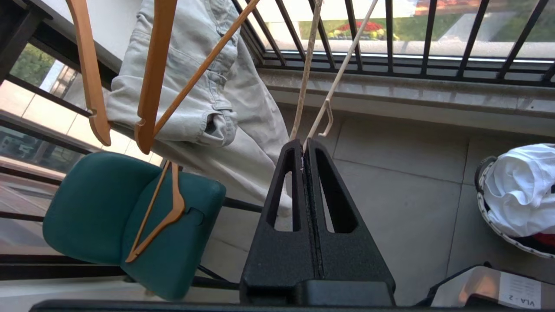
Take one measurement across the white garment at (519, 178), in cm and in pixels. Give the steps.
Physical span ≈ 26.7 cm
Edges: (519, 147), (519, 236)
Apparent span = 236 - 147 = 89 px
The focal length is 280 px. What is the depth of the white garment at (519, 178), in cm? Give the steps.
Distance = focal length × physical span / apparent span = 280 × 26.7 / 89 = 84.0 cm
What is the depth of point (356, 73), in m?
1.221
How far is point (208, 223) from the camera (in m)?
0.969
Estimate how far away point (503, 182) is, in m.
0.873
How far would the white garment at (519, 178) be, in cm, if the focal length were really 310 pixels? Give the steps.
Distance = focal length × physical span / apparent span = 310 × 26.7 / 89 = 93.0 cm
